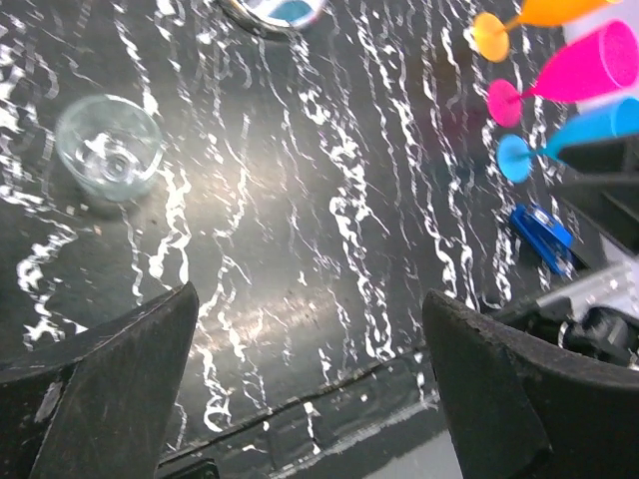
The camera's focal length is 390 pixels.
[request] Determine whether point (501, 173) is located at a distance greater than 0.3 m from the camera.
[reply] Yes.
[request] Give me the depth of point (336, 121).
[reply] 48.3 cm.
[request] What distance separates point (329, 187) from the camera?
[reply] 47.5 cm.
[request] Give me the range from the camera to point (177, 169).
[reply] 40.2 cm.
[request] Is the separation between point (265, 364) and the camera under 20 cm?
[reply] No.
